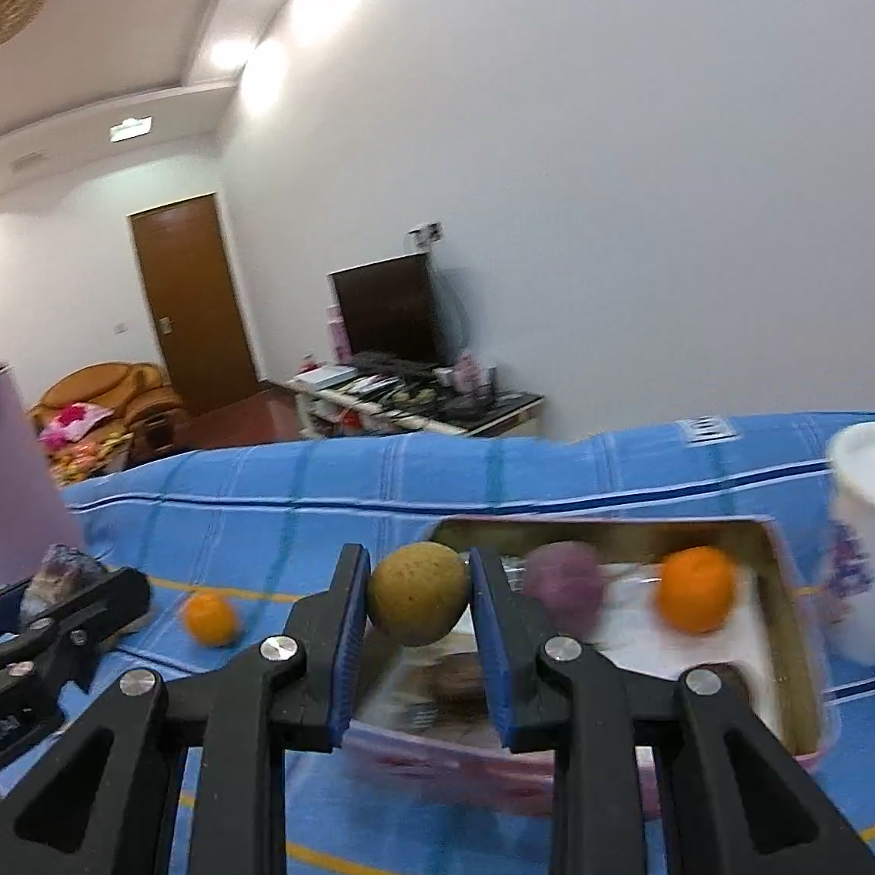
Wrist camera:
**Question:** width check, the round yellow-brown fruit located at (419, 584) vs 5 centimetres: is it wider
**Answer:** No

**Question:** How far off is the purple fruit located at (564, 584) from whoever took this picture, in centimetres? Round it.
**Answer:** 21 centimetres

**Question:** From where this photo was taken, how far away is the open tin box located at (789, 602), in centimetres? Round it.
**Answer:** 16 centimetres

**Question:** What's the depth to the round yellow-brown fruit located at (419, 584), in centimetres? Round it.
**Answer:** 11 centimetres

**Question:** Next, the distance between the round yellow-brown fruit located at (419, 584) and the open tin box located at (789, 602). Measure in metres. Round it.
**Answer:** 0.19 metres

